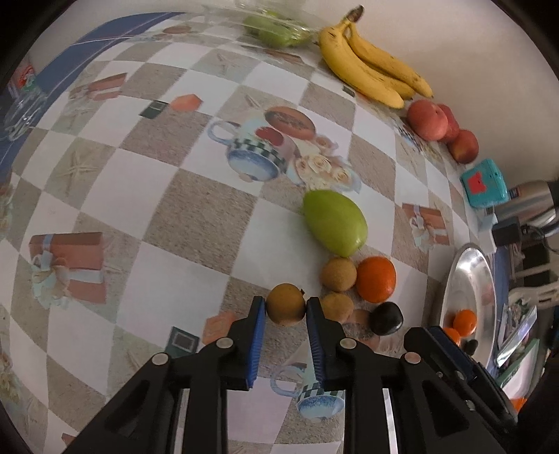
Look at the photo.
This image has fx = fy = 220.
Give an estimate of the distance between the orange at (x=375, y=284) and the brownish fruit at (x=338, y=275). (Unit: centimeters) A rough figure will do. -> approx. 3 cm
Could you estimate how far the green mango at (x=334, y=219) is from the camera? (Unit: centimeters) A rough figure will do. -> approx. 14 cm
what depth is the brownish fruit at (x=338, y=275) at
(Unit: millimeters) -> approx. 141 mm
